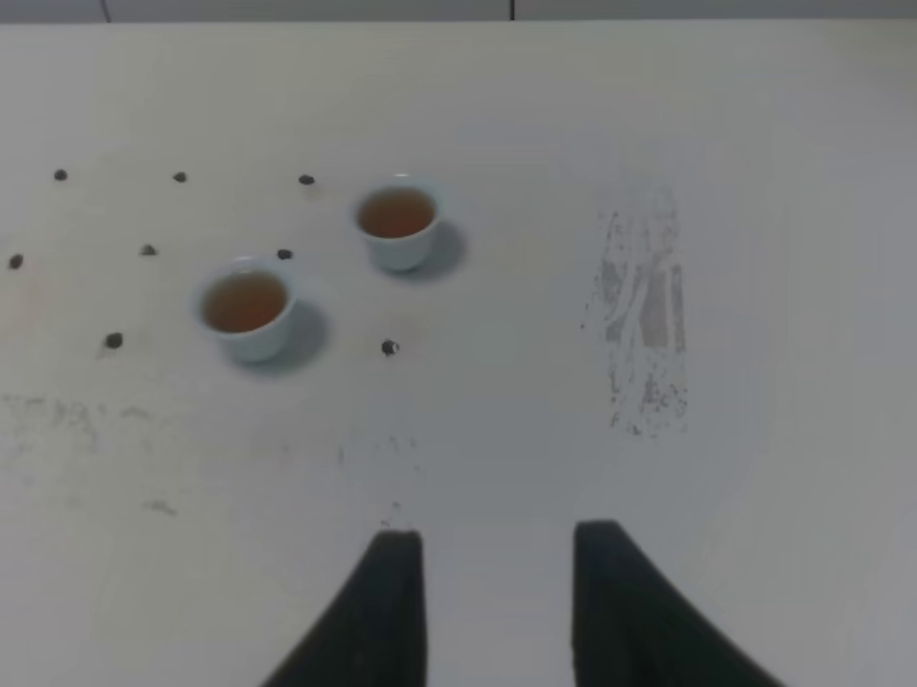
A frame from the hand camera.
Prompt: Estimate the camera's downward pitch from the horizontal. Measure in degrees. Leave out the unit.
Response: 50

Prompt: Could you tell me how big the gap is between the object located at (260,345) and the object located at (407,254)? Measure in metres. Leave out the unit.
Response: 0.048

